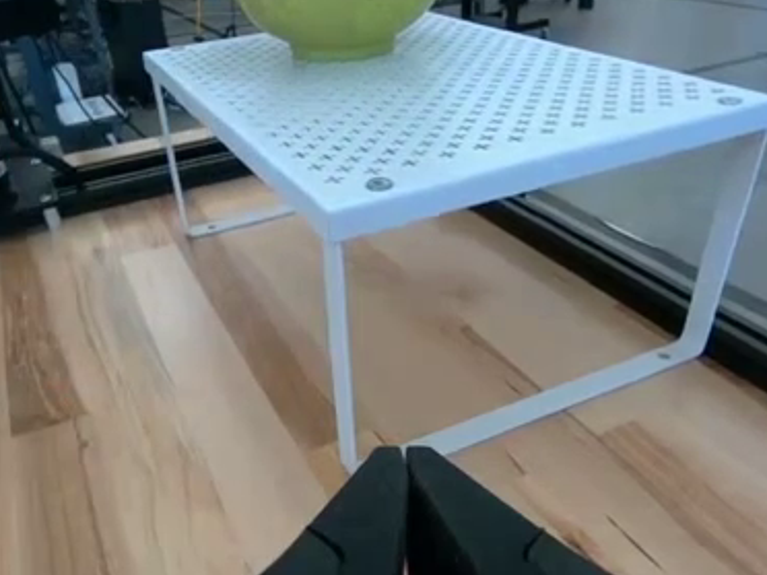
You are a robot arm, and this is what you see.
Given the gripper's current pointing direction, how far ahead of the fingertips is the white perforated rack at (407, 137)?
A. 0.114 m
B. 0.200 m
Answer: B.
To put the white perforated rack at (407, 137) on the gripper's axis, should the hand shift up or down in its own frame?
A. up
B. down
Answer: A.
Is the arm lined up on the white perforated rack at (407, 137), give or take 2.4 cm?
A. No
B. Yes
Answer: A.
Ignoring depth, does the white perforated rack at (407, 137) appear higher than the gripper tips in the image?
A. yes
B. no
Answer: A.
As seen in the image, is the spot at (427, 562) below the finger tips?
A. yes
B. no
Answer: A.
